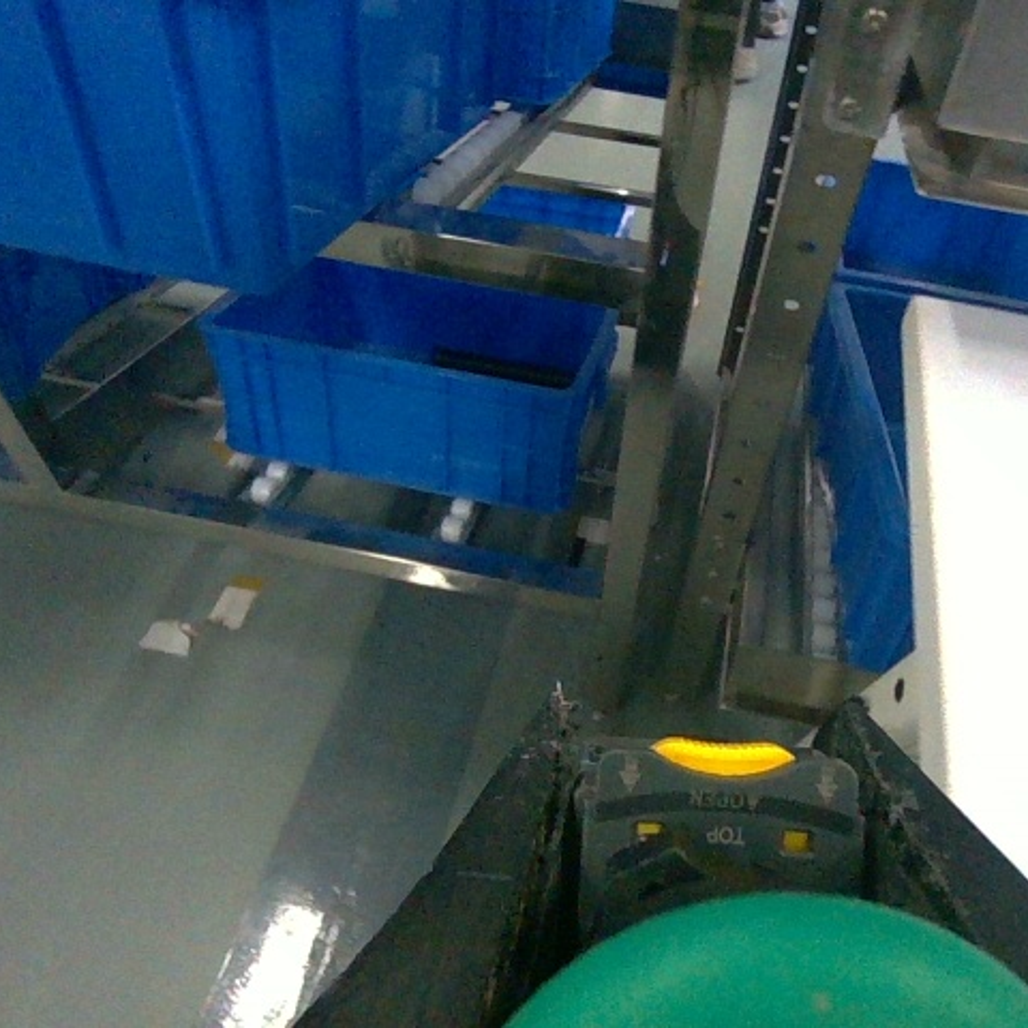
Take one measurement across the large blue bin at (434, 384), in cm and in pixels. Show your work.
Physical span ≈ 41.3 cm
Endpoints: (209, 344), (588, 412)
Span in pixels = √((588 - 209)² + (412 - 344)²) = 385 px
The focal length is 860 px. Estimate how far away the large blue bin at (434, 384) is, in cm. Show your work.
Distance from the camera = focal length × physical span / span in pixels = 860 × 41.3 / 385 = 92.3 cm
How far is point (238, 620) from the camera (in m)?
1.163
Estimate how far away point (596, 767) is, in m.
0.082
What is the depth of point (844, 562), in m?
0.827
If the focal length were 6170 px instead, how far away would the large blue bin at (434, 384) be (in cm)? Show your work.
Distance from the camera = focal length × physical span / span in pixels = 6170 × 41.3 / 385 = 661.9 cm
